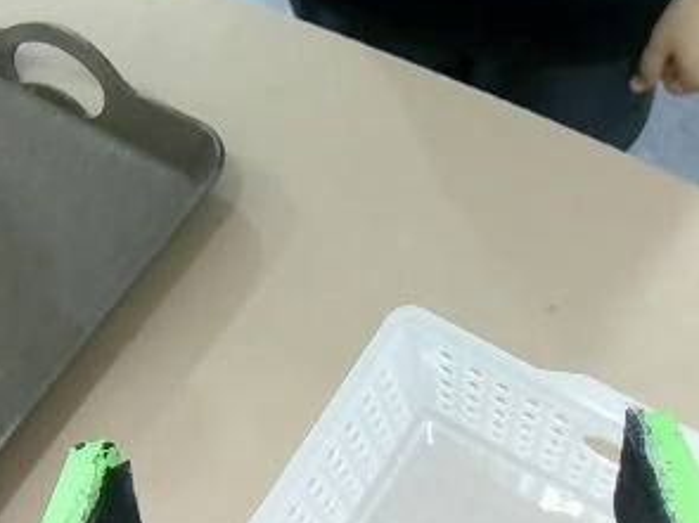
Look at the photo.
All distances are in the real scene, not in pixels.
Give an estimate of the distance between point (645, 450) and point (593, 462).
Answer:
Roughly 7.9 inches in a straight line.
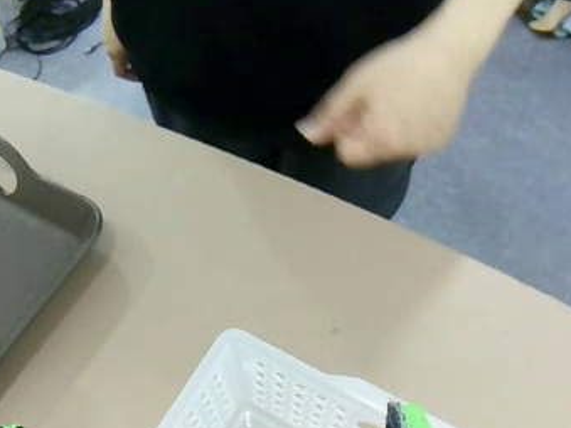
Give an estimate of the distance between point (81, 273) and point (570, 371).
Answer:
Roughly 13.3 inches in a straight line.
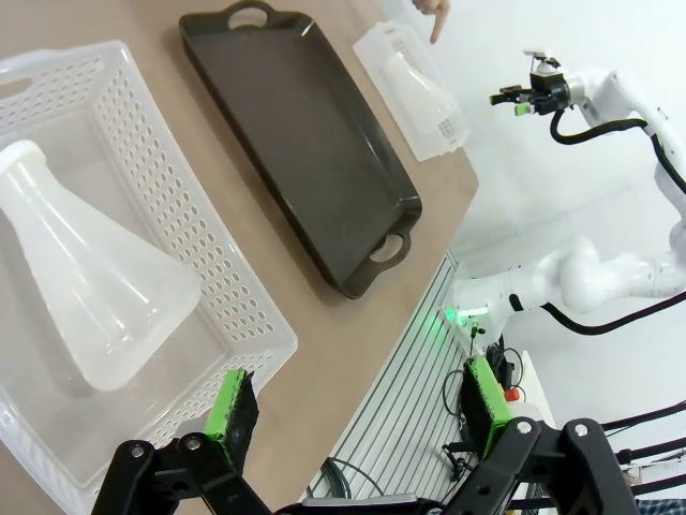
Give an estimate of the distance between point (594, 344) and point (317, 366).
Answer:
Roughly 65.6 inches in a straight line.
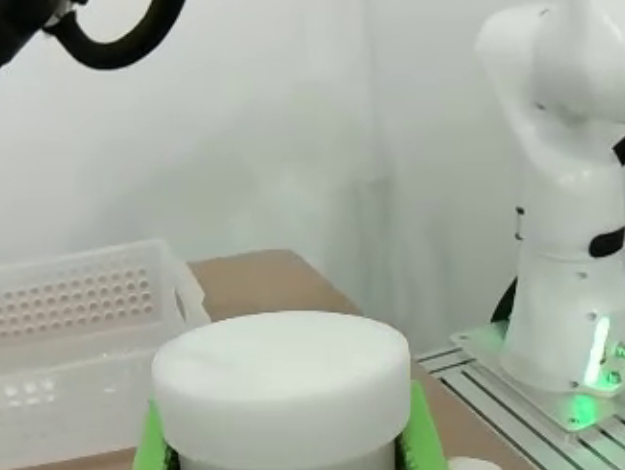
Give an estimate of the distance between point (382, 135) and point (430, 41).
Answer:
Roughly 9.2 inches in a straight line.
